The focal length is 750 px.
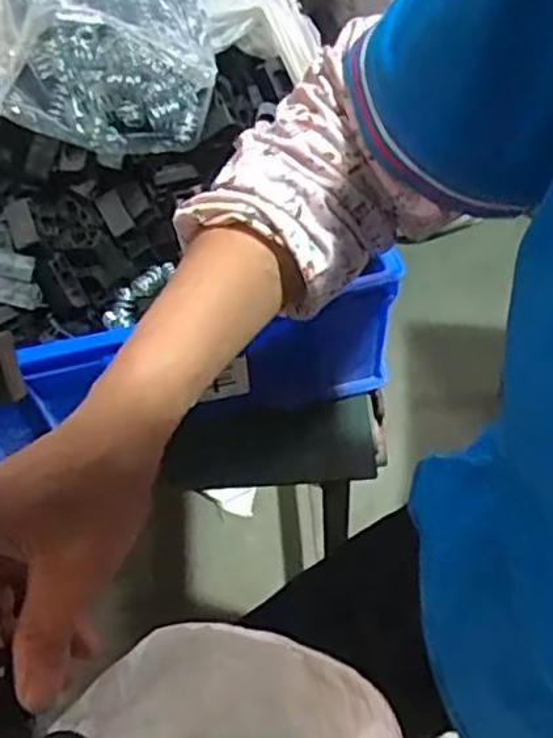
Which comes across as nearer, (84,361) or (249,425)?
(84,361)

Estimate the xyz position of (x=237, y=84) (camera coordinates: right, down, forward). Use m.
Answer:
(-0.033, -0.246, 0.650)

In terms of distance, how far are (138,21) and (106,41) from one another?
0.106 feet

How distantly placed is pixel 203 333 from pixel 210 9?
0.403 metres

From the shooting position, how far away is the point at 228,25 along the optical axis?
2.077ft

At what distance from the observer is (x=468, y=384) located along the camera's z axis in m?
1.640

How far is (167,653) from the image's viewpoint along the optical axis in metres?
0.556

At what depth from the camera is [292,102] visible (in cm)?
36.3

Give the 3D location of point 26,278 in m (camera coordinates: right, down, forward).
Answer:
(-0.191, -0.069, 0.583)

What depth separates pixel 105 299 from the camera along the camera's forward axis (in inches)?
24.54

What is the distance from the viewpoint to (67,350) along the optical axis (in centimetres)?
51.7

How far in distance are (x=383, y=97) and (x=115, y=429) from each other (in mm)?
179

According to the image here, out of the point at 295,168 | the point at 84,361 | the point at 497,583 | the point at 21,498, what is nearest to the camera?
the point at 21,498

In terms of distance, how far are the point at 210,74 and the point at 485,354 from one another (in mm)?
1210

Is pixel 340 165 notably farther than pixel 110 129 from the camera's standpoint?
No

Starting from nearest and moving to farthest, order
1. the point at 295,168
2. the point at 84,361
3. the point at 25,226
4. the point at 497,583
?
the point at 295,168 < the point at 497,583 < the point at 84,361 < the point at 25,226

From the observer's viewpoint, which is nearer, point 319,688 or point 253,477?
point 319,688

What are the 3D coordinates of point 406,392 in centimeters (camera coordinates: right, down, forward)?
(27.9, 5.0, 160.1)

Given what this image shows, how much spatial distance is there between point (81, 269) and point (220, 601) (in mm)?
891

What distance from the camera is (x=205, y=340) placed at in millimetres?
329

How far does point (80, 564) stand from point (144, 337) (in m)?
0.093

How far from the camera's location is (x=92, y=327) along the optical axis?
2.035 feet

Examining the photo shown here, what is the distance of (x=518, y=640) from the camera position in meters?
0.379
